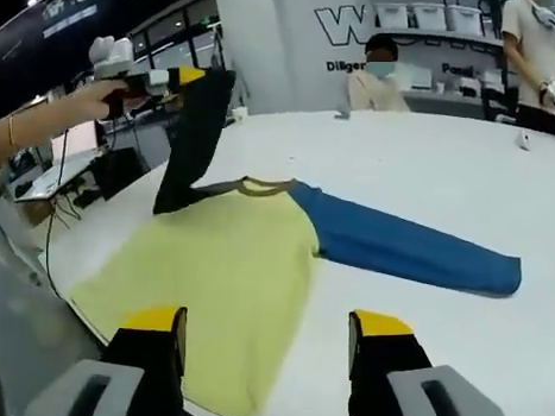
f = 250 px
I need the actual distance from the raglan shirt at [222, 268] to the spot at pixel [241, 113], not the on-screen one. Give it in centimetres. About 89.7 cm apart.
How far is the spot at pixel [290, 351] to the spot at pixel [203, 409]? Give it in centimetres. About 11.0 cm apart.
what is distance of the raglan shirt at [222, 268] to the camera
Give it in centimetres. I'd estimate 35.3 cm.
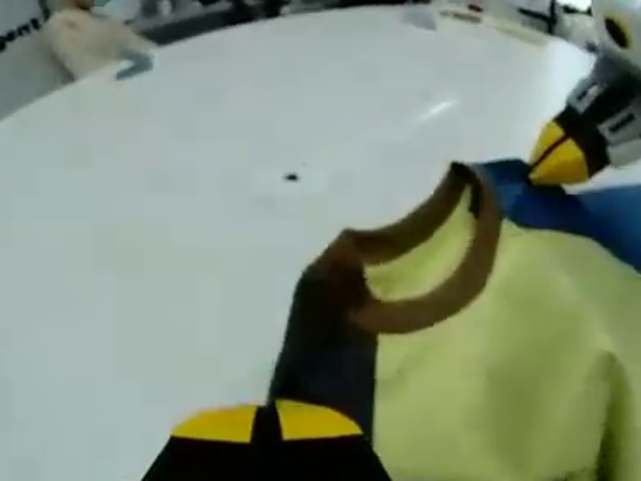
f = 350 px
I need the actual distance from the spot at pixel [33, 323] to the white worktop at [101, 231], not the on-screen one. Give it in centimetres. About 8.8 cm apart.
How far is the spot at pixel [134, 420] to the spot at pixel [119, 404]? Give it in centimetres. About 1.2 cm apart.
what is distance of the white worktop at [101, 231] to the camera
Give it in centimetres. I'd estimate 21.5 cm.
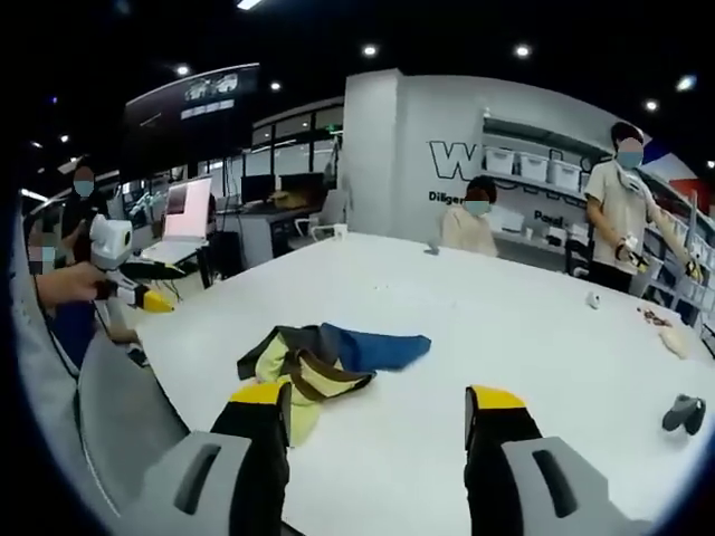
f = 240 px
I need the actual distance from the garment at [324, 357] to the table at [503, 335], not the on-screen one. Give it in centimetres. About 41.6 cm apart.
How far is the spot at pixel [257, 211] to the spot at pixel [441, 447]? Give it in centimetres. About 269.1 cm apart.
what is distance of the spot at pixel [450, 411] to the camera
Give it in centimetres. I'd estimate 30.9 cm.
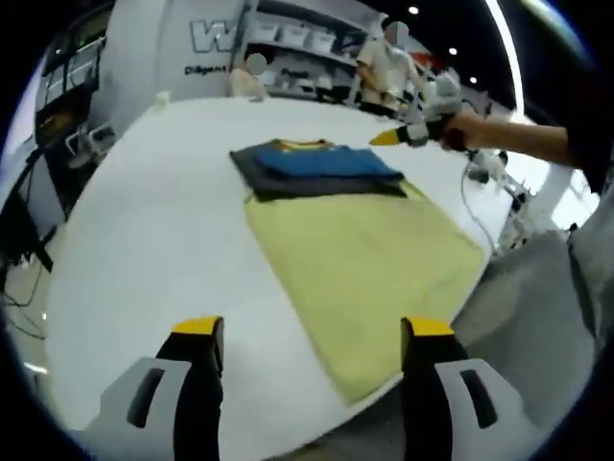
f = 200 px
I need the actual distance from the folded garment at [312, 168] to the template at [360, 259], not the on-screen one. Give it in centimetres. About 19.2 cm apart.
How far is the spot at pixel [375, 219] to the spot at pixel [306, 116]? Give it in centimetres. About 60.2 cm apart.
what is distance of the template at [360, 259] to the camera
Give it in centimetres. I'd estimate 22.1 cm.
